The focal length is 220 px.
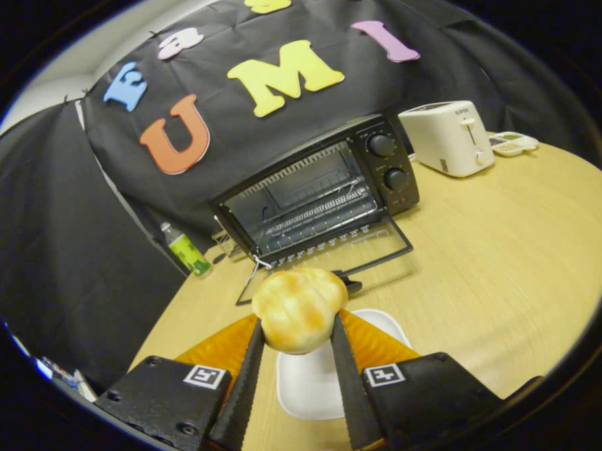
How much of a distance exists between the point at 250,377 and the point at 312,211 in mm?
412

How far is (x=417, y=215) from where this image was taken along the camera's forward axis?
0.34 m

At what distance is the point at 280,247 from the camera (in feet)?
1.35

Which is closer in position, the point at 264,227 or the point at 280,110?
the point at 264,227

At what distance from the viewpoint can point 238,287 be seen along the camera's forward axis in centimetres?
40.9

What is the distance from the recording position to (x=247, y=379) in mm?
67

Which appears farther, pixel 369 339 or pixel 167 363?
pixel 369 339

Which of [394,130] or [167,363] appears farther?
[394,130]

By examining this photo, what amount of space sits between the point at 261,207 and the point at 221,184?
323 mm

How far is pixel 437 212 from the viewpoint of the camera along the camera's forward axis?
1.052 ft

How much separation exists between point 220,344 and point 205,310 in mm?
348

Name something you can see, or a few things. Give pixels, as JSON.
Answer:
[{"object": "wooden table", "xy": [501, 265]}]

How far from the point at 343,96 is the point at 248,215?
557 mm

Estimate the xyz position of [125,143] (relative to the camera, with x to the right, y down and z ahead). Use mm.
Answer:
(-775, -431, 667)

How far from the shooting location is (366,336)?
98 millimetres

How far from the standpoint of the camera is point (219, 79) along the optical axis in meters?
0.60

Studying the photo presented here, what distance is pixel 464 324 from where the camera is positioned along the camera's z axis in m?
0.14

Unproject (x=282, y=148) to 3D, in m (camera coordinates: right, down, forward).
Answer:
(-0.060, -0.287, 0.673)
